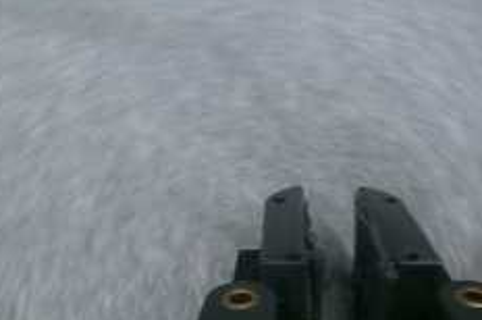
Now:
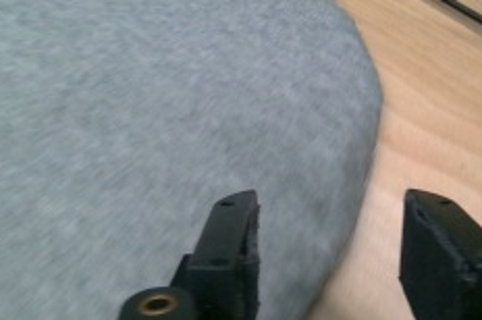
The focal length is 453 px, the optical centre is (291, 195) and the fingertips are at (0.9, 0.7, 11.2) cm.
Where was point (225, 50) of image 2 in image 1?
[401, 45]
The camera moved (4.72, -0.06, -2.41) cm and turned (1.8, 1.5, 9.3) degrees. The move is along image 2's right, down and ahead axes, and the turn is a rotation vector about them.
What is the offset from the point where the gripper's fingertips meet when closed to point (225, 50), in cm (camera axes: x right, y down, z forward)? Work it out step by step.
Match in image 1: (401, 45)
Lens distortion: small
Corrected for the turn = (401, 45) rotated by (-1.8, -1.5, -9.3) degrees = (363, 47)
Disparity in x = 363 − 225 = 138 px
Pixels from centre = 363 − 291 = 72 px
Depth = (focal length × move right − pixels from centre × move ahead) ÷ disparity = (453 × 4.72 − 72 × (-2.41)) ÷ 138 = (2138.16 − (-173.52)) ÷ 138 = 2311.68 ÷ 138 = 16.8 cm
Right of the camera = (x − centre x) × depth ÷ focal length = (225 − 291) × 16.8 ÷ 453 = -2.4 cm
Down from the camera = (y − centre y) × depth ÷ focal length = (50 − 195) × 16.8 ÷ 453 = -5.4 cm
From the fingertips = (right, down, depth) − fingertips = (-2.4, -5.4, 16.8) − (0.9, 0.7, 11.2) = (-3.3, -6.1, 5.6) cm
Would closing now pinch that exact spot? no
